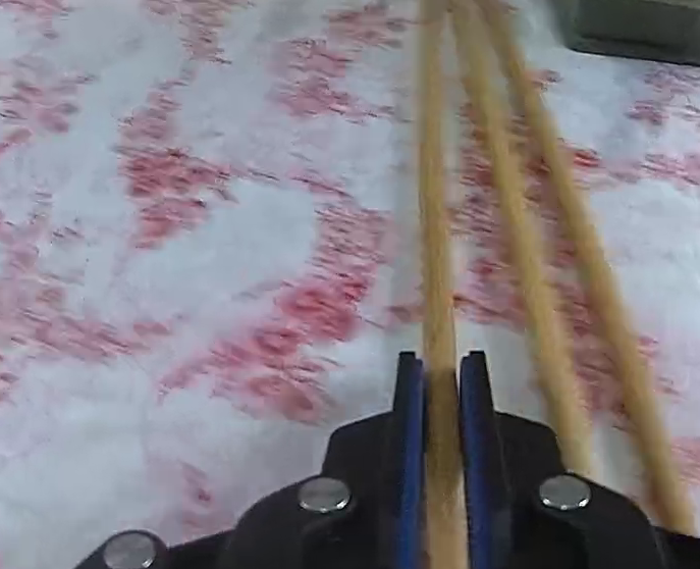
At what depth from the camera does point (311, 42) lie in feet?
0.65

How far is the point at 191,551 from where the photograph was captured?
7.8 cm

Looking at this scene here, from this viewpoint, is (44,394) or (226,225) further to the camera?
(226,225)

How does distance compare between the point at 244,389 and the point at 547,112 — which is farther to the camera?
the point at 547,112

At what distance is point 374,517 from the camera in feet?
0.26

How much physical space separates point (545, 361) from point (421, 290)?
0.03 meters

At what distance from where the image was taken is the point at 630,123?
0.581 feet

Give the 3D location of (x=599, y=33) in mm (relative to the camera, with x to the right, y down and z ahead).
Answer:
(86, -88, 194)

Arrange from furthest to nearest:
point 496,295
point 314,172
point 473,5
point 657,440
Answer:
point 473,5 → point 314,172 → point 496,295 → point 657,440

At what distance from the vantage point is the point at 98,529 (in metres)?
0.12

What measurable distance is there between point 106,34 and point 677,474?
222 millimetres

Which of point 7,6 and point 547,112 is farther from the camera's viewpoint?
point 7,6

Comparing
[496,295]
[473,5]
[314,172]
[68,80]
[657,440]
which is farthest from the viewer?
[473,5]

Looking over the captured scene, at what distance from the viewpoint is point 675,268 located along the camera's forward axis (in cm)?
14.8

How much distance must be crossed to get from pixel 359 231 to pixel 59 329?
78mm

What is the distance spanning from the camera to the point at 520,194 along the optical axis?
16.1 cm

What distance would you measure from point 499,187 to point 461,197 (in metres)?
0.01

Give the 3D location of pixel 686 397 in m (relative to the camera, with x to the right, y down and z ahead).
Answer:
(0.077, 0.028, 0.129)

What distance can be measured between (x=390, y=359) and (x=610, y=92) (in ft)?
0.39

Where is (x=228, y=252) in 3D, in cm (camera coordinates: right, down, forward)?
(-3.0, -0.8, 15.2)

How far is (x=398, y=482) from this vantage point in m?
0.09

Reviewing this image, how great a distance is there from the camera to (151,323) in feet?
0.47
